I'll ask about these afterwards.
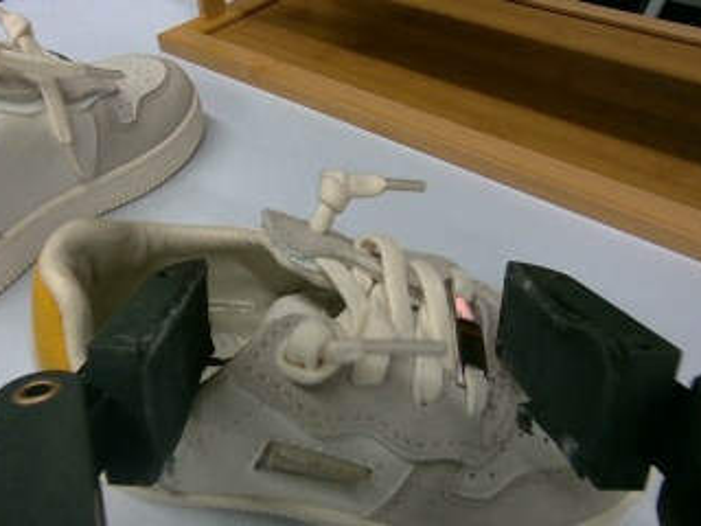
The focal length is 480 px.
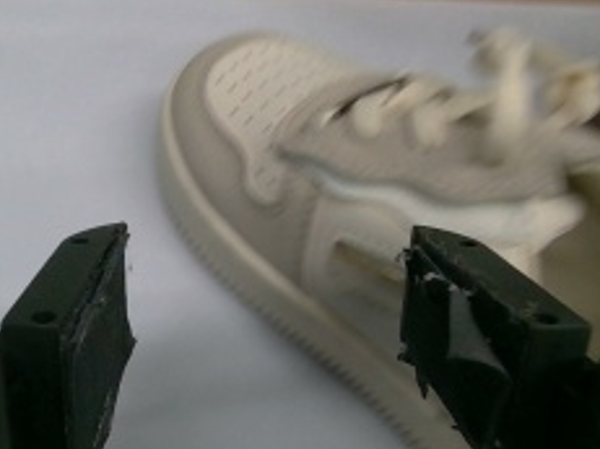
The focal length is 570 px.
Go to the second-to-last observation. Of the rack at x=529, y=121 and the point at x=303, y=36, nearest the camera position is the rack at x=529, y=121.
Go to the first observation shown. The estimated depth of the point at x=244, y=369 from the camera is 86mm.
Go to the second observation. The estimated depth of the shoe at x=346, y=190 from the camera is 126mm.
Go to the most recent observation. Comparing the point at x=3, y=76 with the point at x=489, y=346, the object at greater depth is the point at x=3, y=76.
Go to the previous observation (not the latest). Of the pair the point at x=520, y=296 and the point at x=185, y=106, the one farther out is the point at x=185, y=106.
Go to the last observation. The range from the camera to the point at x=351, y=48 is 245mm.
